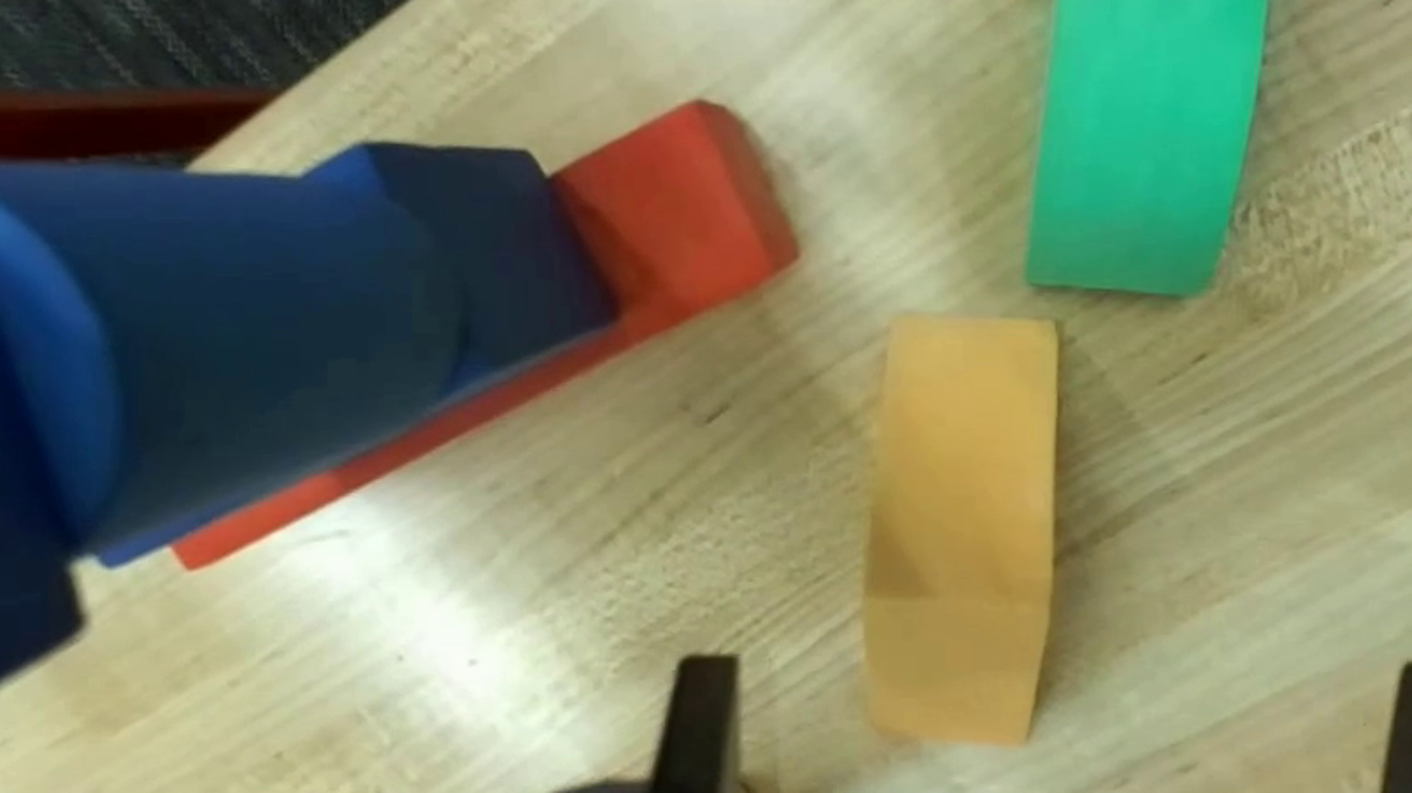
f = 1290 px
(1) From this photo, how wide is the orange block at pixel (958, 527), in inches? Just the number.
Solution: 1.5
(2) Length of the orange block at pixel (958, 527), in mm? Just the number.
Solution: 95
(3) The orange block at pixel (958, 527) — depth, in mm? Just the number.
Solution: 260
